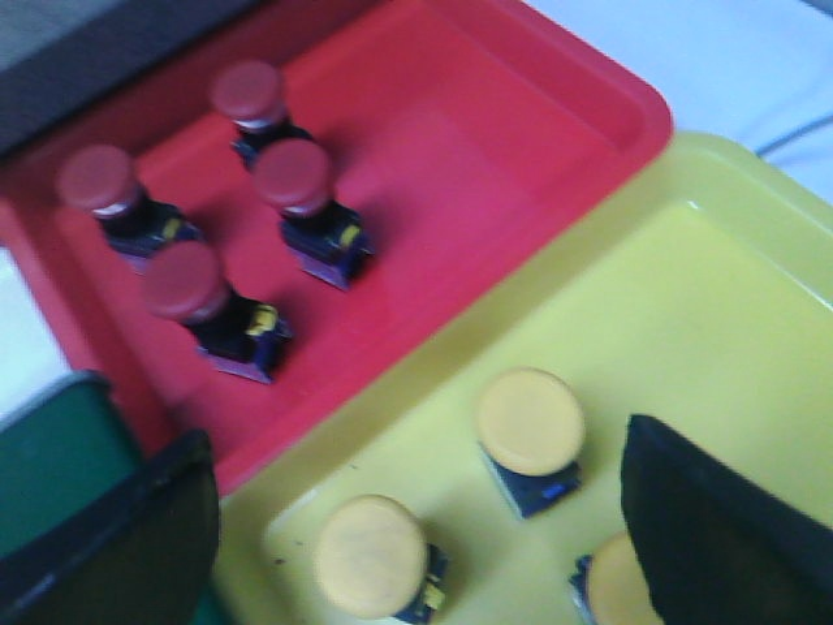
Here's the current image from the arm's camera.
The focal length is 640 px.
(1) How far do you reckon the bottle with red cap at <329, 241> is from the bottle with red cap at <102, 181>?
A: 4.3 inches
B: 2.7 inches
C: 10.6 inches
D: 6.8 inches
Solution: A
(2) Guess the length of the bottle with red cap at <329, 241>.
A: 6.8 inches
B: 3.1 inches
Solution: B
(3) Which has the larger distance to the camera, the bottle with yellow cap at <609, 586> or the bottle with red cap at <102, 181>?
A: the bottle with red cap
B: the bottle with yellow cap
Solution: A
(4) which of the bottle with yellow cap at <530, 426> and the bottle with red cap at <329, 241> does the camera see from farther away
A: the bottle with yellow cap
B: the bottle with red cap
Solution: B
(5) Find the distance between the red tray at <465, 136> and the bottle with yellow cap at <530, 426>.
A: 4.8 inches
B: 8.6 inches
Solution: B
